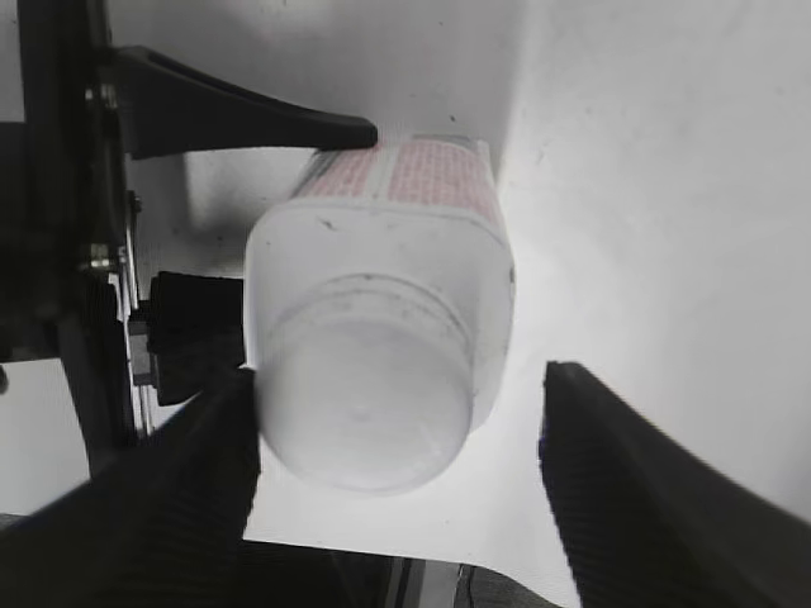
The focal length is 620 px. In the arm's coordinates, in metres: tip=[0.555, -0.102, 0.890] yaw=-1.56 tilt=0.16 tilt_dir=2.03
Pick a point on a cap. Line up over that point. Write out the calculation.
Cap: pixel (361, 405)
Going straight down, the gripper lands at: (402, 411)
Offset right in the picture ≈ -0.006 m
Offset up in the picture ≈ 0.012 m
Picture right, in the arm's axes = (cos(yaw), sin(yaw)) = (cos(-1.56), sin(-1.56)) = (0.011, -1.000)
Picture up, in the arm's axes = (-sin(yaw), cos(yaw)) = (1.000, 0.011)
Move = offset right · picture right + offset up · picture up = -0.006 · (0.011, -1.000) + 0.012 · (1.000, 0.011) = (0.012, 0.006) m
New position = tip + move = (0.555, -0.102) + (0.012, 0.006) = (0.567, -0.096) m
Length of the move = √(0.012² + 0.006²) = 0.013 m
Lined up already (within 0.02 m)? 0.013 < 0.02, so yes
